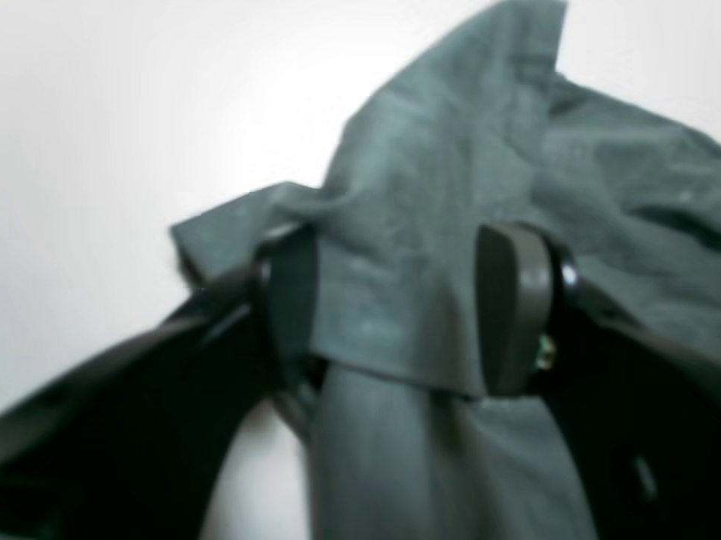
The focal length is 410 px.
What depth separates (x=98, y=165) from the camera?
16.2 centimetres

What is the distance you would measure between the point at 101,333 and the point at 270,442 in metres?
0.07

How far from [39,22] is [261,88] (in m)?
0.09

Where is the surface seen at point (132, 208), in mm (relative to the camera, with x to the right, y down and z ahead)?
(-83, -22, 159)

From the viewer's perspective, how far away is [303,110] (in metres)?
0.17

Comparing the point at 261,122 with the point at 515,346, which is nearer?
the point at 515,346

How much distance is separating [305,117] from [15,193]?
0.355 ft

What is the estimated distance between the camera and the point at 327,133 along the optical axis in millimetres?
172

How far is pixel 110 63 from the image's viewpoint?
0.17m

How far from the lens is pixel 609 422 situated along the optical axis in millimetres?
68

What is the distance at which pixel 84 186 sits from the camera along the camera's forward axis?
160 mm

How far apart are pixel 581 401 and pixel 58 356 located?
0.16 m

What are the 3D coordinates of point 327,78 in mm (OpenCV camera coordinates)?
(-14, -82, 177)

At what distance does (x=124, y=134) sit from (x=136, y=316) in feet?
0.23

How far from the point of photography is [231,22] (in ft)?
0.58

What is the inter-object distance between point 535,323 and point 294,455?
108mm

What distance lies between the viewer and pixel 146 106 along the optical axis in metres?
0.17

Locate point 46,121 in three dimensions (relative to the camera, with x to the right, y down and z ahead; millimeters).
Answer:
(-117, -56, 164)

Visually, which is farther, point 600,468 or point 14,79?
point 14,79

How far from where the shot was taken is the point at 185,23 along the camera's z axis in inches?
6.91

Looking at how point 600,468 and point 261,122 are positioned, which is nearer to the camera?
point 600,468
